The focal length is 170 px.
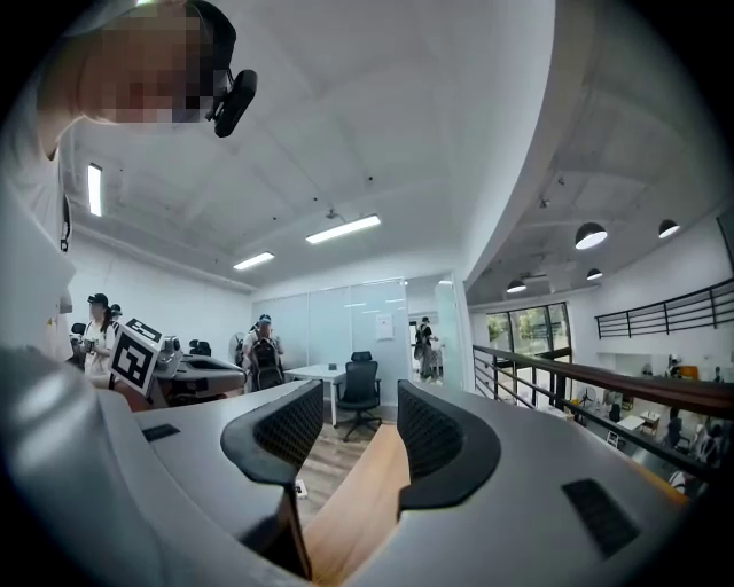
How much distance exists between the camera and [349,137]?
5.935 feet

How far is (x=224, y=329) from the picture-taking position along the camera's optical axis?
3.912 m

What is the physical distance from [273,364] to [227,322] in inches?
121.26

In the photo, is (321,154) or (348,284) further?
(348,284)

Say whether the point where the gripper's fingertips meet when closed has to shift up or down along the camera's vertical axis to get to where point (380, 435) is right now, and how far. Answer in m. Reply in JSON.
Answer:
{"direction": "down", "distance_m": 0.686}

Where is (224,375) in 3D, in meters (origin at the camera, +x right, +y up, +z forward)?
(-0.213, -0.122, 0.206)

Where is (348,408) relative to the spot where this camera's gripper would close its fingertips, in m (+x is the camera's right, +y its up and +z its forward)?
(-0.203, -1.352, 1.810)

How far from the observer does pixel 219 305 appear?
3918mm

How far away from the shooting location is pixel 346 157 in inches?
83.27

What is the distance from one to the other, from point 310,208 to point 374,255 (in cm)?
160.9

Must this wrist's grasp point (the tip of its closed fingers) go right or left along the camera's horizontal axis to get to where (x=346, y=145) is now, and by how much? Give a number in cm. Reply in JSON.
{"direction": "left", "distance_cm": 24.0}

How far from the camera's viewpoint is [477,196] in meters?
1.577

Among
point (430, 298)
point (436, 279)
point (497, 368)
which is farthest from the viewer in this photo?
point (430, 298)

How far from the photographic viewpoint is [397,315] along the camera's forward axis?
3182 mm

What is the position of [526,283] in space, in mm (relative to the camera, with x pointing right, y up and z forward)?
(4425, 313, 3723)

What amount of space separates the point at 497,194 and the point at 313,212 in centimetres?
293.2

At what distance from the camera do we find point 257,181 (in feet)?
7.640

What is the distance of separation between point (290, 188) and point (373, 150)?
4.979 feet

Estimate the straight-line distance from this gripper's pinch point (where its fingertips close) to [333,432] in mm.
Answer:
2640

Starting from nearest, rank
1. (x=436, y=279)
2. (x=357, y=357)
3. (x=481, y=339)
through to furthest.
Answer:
(x=357, y=357)
(x=436, y=279)
(x=481, y=339)

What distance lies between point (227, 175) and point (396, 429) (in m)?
3.866

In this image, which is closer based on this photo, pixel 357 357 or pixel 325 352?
pixel 357 357

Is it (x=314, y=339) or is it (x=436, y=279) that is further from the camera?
(x=314, y=339)

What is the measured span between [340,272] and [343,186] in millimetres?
1781

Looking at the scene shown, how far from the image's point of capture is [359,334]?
3.352m

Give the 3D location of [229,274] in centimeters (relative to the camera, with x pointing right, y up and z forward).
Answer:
(-374.7, 57.3, 408.8)

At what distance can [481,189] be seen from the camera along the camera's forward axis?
4.708 feet
